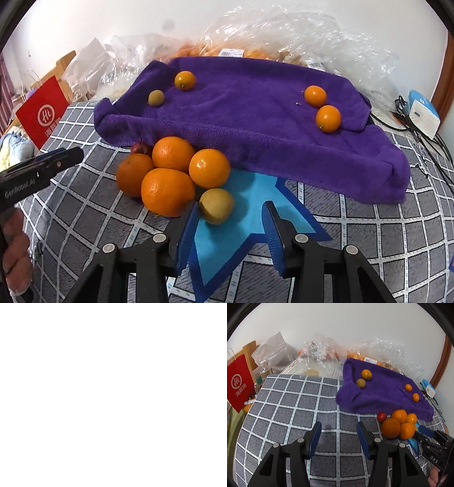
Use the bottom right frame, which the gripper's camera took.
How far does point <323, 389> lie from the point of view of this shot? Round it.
I'd say 20 cm.
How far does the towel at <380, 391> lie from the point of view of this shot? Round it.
I'd say 23 cm.
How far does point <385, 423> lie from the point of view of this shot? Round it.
I'd say 14 cm.
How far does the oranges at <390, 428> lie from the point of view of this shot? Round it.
I'd say 13 cm.
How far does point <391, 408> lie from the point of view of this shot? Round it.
I'd say 16 cm.
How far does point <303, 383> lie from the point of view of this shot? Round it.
I'd say 20 cm.
